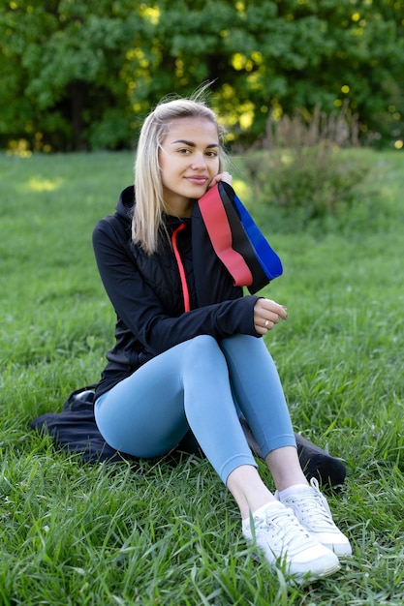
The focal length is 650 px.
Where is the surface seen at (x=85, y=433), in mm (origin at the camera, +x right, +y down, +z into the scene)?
(-450, 504, 2508)

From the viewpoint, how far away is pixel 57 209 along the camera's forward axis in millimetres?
8047

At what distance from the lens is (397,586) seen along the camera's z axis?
1.77 metres

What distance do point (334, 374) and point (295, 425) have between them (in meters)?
0.50

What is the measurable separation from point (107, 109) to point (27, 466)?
19385mm

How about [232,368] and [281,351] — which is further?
[281,351]

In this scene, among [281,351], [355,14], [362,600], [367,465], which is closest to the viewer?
[362,600]

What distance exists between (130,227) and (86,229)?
4786 millimetres

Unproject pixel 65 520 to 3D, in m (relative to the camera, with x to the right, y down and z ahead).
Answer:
(-0.41, 0.65, 1.92)

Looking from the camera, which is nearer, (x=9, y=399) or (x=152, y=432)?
(x=152, y=432)

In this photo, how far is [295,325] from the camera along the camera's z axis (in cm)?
402

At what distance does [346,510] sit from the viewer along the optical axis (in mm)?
2139

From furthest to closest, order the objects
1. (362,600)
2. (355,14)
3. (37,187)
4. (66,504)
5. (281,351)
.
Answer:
(355,14) > (37,187) > (281,351) > (66,504) > (362,600)

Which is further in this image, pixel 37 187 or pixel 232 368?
pixel 37 187

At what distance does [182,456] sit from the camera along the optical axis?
2.49m

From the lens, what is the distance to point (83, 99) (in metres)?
20.7

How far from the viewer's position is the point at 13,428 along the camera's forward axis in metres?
2.65

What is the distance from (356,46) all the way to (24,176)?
11764mm

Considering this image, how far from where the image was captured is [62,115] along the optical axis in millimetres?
21109

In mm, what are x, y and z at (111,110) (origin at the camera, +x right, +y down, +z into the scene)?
(-2812, -6001, 20219)

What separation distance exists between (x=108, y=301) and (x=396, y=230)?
361cm

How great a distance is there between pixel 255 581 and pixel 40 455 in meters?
1.07

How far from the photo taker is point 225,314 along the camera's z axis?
2125 mm
